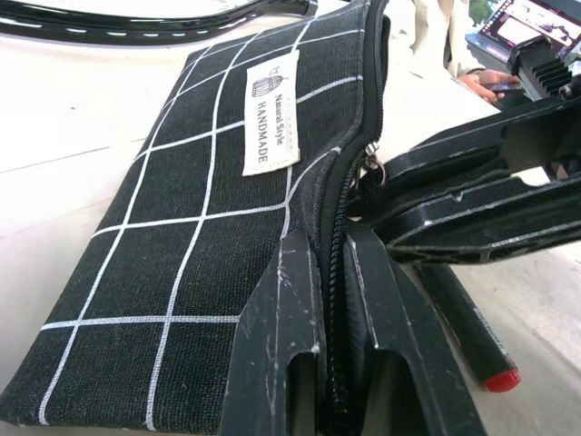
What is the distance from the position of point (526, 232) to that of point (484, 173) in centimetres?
2.5

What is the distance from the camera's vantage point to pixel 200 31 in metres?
0.29

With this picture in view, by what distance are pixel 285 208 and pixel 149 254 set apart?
0.173 feet

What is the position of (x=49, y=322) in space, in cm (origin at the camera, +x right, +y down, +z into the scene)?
(-8.1, 3.4, 11.8)

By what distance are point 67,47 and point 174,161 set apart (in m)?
0.16

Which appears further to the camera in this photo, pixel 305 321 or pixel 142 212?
pixel 142 212

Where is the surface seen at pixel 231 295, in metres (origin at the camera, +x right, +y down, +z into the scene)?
(-0.018, 0.022, 0.104)

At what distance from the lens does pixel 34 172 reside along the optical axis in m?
0.16

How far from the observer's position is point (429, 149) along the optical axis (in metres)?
0.11

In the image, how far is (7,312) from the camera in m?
0.12

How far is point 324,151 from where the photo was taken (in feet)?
0.37

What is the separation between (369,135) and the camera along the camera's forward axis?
112 mm

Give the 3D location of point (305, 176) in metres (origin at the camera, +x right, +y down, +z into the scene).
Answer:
(0.004, -0.014, 0.111)

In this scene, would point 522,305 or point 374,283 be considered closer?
point 374,283

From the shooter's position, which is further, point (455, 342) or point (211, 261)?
point (455, 342)

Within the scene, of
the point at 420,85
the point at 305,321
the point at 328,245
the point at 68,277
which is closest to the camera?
the point at 305,321

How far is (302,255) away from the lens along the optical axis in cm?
7.6

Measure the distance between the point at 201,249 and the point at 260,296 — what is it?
55 mm

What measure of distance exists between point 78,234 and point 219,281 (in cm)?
7.9

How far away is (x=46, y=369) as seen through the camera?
4.19 inches

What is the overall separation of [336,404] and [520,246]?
2.45 inches

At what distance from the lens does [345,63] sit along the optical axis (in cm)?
12.8

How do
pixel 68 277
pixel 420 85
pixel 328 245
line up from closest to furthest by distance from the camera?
pixel 328 245
pixel 68 277
pixel 420 85
